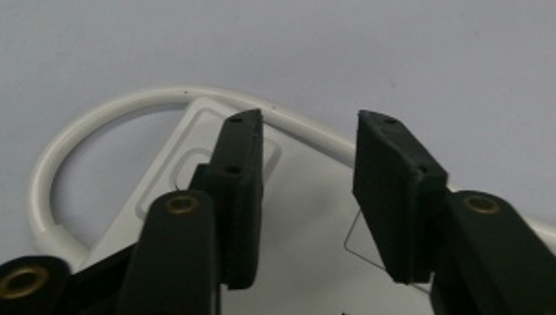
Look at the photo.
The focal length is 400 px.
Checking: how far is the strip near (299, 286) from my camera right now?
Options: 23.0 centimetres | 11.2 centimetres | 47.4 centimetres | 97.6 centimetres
11.2 centimetres

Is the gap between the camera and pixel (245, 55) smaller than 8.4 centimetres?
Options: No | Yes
No

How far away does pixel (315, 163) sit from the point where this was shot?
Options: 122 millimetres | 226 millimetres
122 millimetres

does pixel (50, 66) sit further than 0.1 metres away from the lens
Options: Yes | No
Yes

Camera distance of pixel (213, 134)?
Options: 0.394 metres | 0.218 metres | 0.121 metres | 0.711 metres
0.121 metres

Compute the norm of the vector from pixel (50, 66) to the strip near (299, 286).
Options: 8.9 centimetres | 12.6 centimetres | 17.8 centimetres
12.6 centimetres

